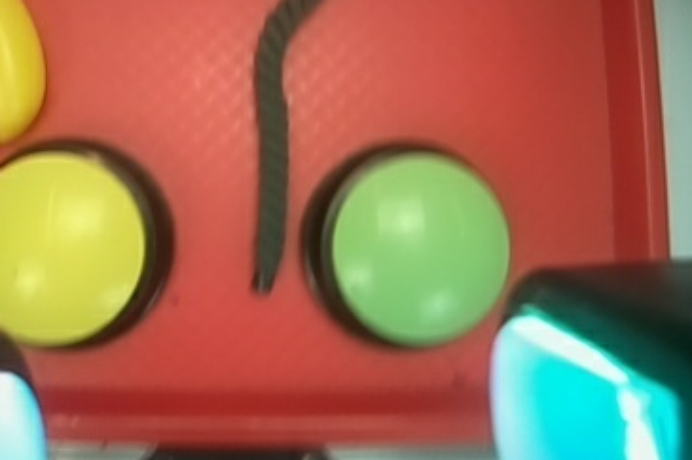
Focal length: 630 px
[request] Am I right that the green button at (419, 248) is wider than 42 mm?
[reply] yes
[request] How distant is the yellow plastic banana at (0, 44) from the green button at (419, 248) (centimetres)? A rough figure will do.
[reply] 19
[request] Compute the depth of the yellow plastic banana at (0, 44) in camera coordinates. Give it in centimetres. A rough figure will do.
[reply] 25
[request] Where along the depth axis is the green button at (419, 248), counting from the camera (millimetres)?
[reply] 240
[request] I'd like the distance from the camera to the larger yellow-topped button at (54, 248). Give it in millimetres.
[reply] 232
